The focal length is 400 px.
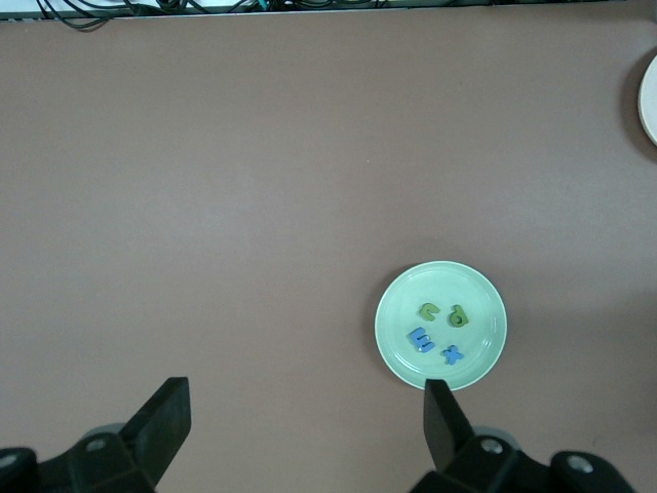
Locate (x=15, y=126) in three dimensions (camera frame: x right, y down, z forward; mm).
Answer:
(-505, -198, 631)

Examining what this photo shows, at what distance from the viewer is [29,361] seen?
63.8 cm

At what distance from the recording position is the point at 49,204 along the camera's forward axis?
0.632m

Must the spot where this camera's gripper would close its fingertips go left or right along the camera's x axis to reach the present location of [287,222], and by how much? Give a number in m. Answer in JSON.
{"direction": "left", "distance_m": 0.058}

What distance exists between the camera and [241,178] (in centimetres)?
62.6

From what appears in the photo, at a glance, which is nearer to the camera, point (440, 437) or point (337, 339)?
point (440, 437)

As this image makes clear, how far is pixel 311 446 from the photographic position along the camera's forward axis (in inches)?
24.95

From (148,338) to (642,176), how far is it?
82.0cm

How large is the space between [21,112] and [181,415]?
2.342 feet

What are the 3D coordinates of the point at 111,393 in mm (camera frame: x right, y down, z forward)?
(-356, 231, 637)

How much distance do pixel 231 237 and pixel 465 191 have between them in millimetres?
375

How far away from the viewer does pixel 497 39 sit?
615 millimetres

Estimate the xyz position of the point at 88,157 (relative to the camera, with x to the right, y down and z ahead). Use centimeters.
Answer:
(-38.8, -14.9, 63.0)

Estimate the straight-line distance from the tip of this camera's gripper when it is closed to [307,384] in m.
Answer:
0.492

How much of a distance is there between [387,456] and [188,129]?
1.994 feet

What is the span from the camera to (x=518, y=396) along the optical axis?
2.054 ft

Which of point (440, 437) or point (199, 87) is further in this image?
point (199, 87)

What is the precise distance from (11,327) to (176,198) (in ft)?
1.115

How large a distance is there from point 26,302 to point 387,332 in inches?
22.89

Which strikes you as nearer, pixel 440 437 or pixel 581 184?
pixel 440 437

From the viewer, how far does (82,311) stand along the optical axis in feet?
2.083

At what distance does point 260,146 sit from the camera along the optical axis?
24.60 inches

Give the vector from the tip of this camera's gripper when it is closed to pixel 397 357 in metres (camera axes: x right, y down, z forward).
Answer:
(0.113, 0.104, 0.453)

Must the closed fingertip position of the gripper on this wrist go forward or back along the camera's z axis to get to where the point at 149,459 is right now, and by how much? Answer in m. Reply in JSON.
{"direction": "back", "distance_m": 0.046}

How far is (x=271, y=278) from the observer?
629 millimetres
